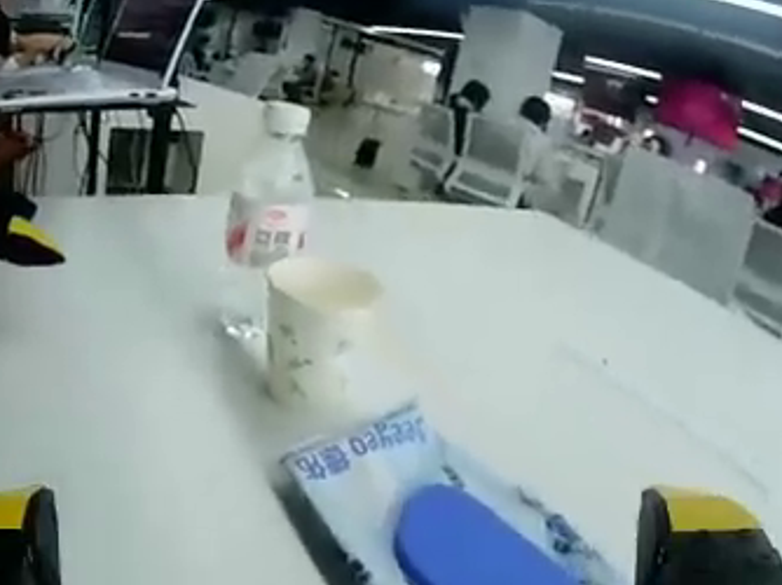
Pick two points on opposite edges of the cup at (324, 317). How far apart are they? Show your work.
Real span ≈ 9.8 cm
Edge pixels: (324, 260), (324, 410)
Span in the image = 410 − 260 = 150 px
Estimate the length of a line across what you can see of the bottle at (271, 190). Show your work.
Real span ≈ 17.2 cm
Edge pixels: (250, 335), (285, 103)
Span in the image = √((285 − 250)² + (335 − 103)²) = 235 px
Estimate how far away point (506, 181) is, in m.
2.92
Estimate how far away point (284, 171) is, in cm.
33.2
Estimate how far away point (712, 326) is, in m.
0.66
